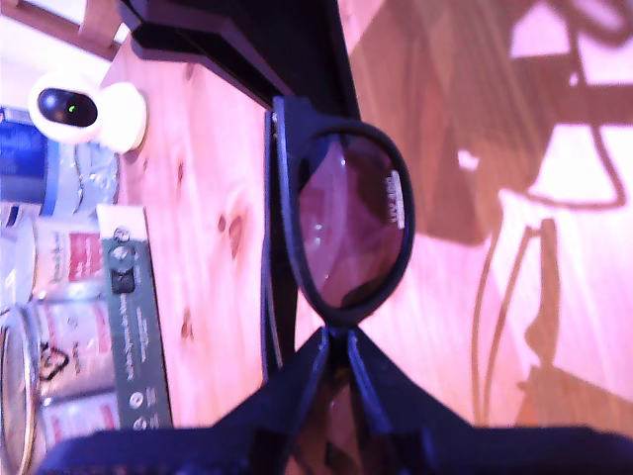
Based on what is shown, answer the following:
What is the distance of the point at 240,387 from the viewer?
1.264 ft

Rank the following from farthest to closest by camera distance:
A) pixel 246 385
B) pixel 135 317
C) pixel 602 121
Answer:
pixel 135 317 → pixel 246 385 → pixel 602 121

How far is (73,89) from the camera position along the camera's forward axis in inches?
19.68

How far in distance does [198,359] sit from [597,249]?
0.367m

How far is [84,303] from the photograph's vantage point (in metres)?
0.478

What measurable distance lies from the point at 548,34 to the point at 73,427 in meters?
0.488

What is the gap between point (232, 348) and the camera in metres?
0.396

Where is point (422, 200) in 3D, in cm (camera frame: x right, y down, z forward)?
(5.6, -2.4, 25.1)

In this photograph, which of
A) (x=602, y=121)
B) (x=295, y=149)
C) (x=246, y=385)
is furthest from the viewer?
(x=246, y=385)

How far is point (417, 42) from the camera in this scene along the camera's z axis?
10.08 inches

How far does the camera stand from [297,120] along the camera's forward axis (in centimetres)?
11.6

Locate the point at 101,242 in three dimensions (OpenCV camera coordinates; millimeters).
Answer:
(-247, 0, 501)

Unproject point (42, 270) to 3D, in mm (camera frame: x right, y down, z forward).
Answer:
(-287, 28, 459)

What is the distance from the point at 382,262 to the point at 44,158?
574 millimetres

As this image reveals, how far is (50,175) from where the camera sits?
0.564m

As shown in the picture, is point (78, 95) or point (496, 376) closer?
point (496, 376)

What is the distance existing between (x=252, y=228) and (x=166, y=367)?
222 millimetres

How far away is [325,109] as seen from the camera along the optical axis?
15.3 centimetres

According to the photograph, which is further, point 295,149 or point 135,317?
point 135,317

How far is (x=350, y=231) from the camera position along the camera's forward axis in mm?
124

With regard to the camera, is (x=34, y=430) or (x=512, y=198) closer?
(x=512, y=198)

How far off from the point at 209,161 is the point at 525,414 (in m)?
0.345

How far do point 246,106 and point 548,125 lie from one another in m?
0.258
